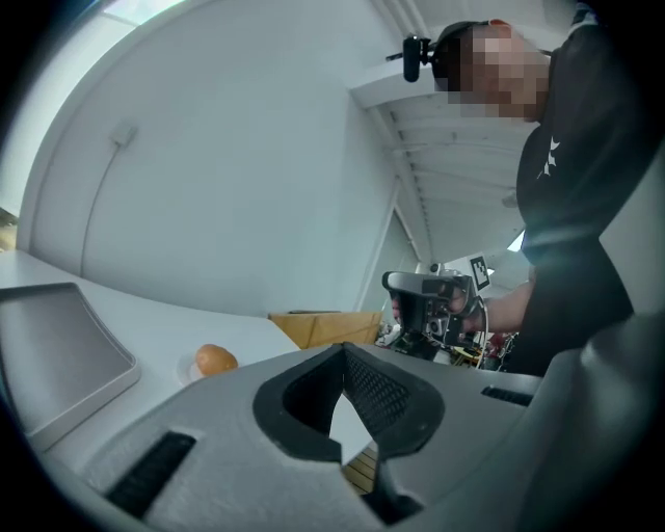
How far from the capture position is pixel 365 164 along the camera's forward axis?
1209 mm

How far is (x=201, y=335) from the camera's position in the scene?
36.3cm

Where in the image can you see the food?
[216,360]

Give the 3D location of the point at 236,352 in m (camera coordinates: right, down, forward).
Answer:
(-0.275, 0.245, 0.366)

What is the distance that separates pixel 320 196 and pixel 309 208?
12.2 centimetres

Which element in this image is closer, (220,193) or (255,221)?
(220,193)

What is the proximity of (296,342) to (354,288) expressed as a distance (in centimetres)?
83.0

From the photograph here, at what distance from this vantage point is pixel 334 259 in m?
1.242

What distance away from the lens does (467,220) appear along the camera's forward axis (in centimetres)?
206.6

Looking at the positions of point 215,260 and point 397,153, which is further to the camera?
point 397,153

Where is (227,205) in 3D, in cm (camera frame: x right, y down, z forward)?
(-46.8, -26.5, 58.2)

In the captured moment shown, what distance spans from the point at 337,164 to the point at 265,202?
60.0cm

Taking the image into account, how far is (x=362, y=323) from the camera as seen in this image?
181.1 cm

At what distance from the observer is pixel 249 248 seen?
0.718 metres

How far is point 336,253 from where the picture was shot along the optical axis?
1.239 metres

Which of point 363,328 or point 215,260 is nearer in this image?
point 215,260

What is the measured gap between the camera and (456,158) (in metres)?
1.209

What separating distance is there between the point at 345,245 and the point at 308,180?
615 millimetres
